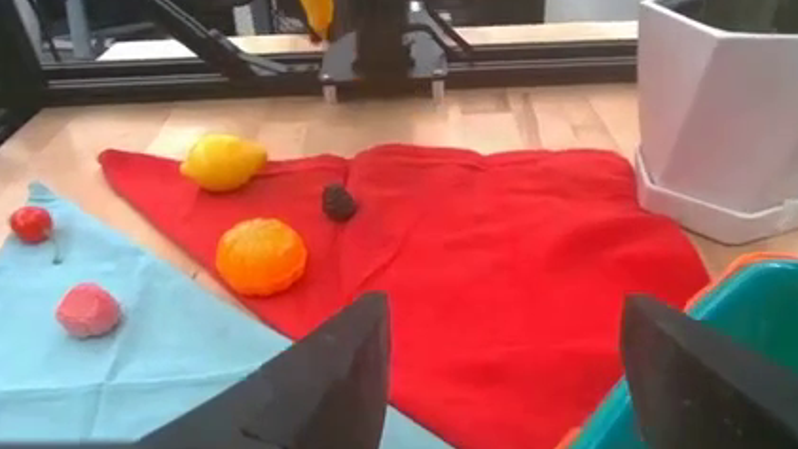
Q: Figure out the distance from the fingertips to the lemon @ [224, 161].
A. 15.5 in B. 26.0 in C. 43.4 in D. 72.4 in
A: A
